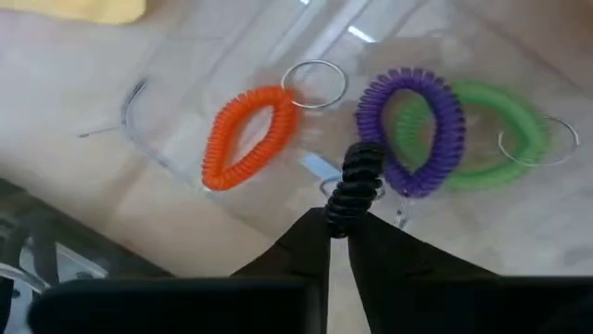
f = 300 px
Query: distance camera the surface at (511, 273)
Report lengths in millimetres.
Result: That's 119 millimetres.
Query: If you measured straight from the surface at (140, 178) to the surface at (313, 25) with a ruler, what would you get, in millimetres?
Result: roughly 104 millimetres
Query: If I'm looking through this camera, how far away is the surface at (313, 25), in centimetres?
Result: About 9.9 centimetres.
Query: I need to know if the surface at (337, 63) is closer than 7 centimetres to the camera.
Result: no
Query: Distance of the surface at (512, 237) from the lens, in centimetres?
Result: Looks like 11.4 centimetres.
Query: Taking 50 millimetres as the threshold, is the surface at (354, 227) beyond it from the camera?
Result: yes
